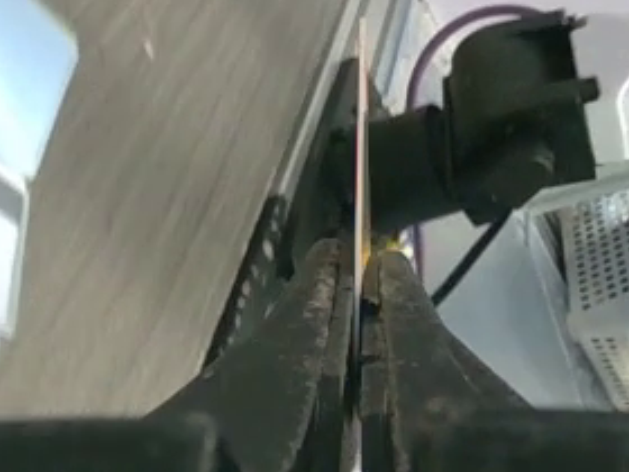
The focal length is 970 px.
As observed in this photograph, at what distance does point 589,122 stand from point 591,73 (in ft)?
0.078

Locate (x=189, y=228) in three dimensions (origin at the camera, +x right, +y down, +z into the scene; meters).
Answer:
(-0.052, -0.004, 0.414)

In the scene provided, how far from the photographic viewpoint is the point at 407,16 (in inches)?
29.64

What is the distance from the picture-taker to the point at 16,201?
0.302m

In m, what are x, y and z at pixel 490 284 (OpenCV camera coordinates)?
(0.135, 0.036, 0.739)

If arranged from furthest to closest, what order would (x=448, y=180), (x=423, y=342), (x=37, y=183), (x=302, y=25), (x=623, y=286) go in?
1. (x=623, y=286)
2. (x=302, y=25)
3. (x=448, y=180)
4. (x=37, y=183)
5. (x=423, y=342)

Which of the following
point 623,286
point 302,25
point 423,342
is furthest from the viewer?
point 623,286

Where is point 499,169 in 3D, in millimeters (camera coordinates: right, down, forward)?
(91, -33, 468)

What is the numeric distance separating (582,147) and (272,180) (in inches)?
6.04

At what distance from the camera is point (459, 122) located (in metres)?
0.482

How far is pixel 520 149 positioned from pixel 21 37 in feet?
0.788

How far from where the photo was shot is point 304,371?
3.64 inches

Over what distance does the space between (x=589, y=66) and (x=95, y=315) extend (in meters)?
0.258

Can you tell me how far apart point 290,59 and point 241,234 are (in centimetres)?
14.0

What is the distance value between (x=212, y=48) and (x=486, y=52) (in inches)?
5.39

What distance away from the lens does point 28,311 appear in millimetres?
319

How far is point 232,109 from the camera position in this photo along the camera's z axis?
0.471 metres

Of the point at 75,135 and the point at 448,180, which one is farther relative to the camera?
the point at 448,180

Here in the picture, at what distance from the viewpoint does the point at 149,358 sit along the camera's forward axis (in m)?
0.368

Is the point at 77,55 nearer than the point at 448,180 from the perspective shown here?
Yes

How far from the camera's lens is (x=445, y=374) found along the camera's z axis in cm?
8.9

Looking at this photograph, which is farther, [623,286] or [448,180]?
[623,286]

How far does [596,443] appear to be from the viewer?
0.033m
